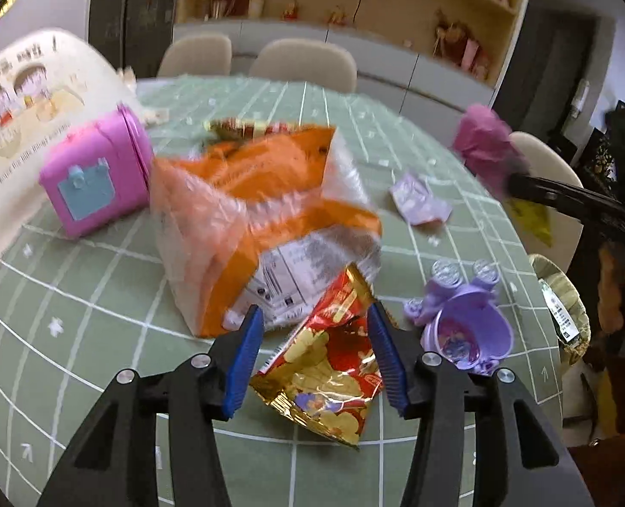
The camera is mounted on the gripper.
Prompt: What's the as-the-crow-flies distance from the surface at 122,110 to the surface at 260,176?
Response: 5 in

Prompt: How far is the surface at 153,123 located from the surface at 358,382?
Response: 16 in

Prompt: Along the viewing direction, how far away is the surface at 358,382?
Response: 5 in

